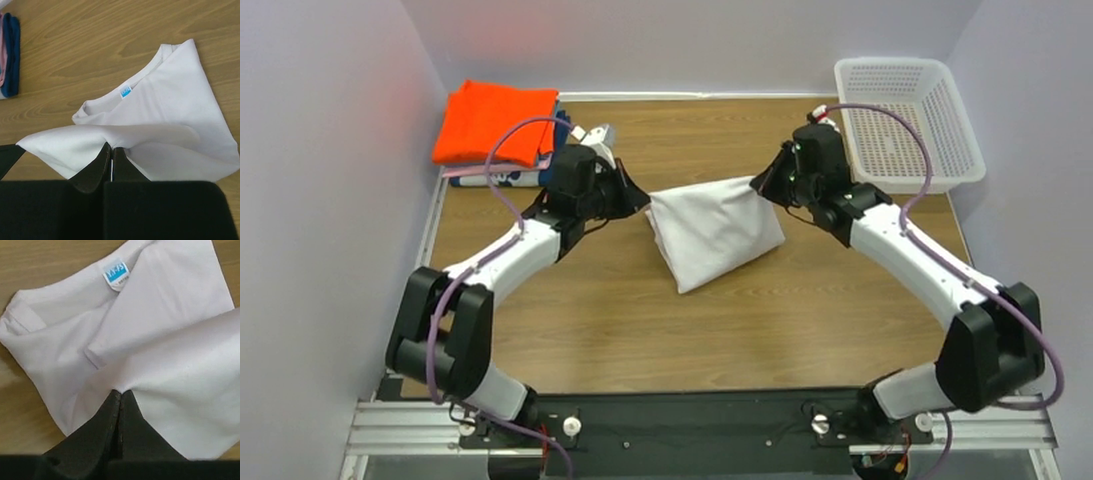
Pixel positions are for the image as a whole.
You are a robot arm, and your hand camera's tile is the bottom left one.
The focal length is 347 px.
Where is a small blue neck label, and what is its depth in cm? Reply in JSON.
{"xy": [115, 273], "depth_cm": 31.0}
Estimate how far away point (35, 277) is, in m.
0.270
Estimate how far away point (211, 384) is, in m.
0.162
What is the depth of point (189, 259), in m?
0.359
